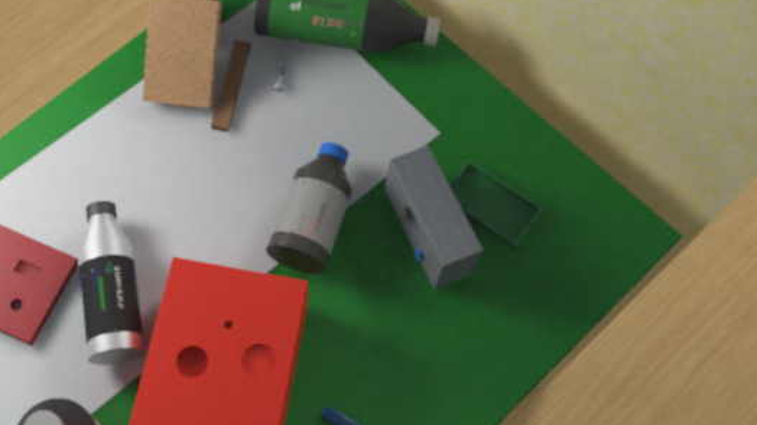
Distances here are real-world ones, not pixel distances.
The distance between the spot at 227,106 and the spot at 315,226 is 189mm.
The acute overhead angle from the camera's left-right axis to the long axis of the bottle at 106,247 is 78 degrees.
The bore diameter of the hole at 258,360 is 31mm.
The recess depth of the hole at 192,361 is 12mm.
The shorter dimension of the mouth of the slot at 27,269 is 14mm.
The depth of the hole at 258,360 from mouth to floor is 4mm.
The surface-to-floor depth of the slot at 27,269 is 5mm.
